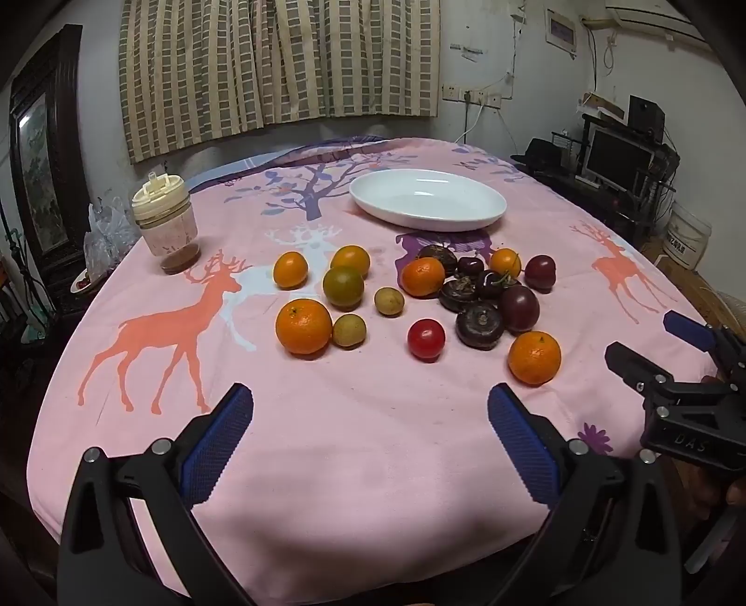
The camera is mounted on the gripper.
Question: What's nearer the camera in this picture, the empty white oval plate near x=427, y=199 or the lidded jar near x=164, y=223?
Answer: lidded jar

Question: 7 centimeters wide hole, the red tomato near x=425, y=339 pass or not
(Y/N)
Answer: Y

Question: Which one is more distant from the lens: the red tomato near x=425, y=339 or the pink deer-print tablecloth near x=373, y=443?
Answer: red tomato

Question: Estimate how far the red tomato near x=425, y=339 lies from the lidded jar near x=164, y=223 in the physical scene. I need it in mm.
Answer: 327

